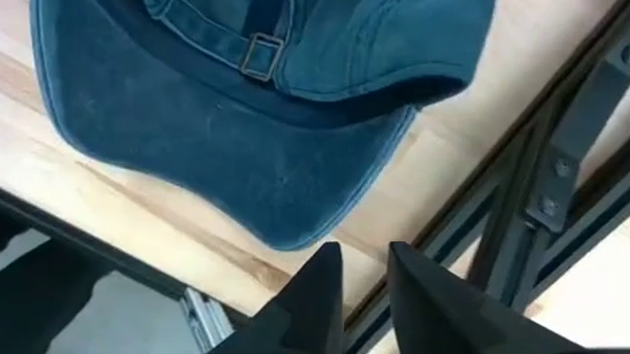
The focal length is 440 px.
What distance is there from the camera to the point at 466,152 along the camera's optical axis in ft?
0.785

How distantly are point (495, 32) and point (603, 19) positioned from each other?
47mm

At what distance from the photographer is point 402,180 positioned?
25.5 centimetres

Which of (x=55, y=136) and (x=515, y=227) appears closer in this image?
(x=515, y=227)

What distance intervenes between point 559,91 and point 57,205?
1.021 ft

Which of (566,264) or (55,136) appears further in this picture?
(55,136)

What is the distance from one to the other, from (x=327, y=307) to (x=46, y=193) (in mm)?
289

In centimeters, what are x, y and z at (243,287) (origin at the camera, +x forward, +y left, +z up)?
(31.1, 5.0, -7.9)

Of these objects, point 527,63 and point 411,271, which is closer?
point 411,271

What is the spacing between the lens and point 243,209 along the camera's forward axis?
0.269 metres

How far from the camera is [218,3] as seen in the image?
0.733 feet

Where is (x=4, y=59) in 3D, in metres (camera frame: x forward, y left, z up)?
(0.256, 0.177, 0.067)

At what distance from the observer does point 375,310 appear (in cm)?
28.1

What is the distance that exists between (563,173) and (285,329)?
0.162 meters

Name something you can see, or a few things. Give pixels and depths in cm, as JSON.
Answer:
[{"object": "black frame rail", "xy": [575, 153], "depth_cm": 18.5}]

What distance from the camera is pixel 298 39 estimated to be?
0.731ft

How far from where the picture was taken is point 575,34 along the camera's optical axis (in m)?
0.202

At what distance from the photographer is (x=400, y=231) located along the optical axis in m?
0.271
